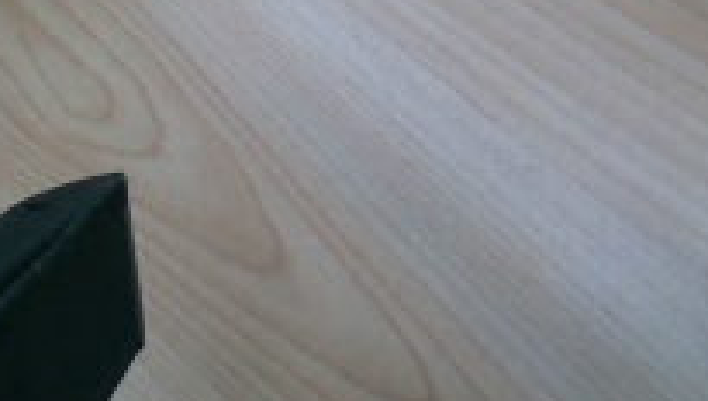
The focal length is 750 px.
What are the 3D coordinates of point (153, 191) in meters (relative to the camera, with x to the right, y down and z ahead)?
(-0.041, -0.002, 0.158)

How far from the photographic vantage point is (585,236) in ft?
0.511

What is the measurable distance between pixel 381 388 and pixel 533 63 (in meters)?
0.081

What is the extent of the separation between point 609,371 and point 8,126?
0.133m

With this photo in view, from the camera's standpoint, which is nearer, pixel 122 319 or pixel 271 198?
pixel 122 319

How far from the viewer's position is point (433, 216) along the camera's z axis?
0.157 meters

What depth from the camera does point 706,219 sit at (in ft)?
0.517

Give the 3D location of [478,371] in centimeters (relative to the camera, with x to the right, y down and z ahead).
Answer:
(2.4, 3.3, 14.5)

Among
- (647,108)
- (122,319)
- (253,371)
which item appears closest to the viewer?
(122,319)

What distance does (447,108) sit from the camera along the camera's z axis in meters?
0.167

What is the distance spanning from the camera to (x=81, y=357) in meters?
0.078

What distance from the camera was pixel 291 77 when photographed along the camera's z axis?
16.9 cm

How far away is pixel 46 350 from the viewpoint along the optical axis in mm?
72

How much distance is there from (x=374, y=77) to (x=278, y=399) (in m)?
0.072

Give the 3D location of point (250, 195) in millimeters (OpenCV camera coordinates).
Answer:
(-21, -1, 158)

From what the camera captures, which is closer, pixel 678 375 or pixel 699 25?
pixel 678 375

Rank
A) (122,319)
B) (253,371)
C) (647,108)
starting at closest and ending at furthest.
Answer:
(122,319) → (253,371) → (647,108)

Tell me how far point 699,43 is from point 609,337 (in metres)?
0.078

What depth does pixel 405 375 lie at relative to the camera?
14.5 centimetres

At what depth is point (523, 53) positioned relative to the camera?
172mm

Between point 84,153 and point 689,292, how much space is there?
0.423 feet

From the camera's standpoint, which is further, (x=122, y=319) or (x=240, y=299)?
(x=240, y=299)

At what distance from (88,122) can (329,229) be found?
2.25 inches
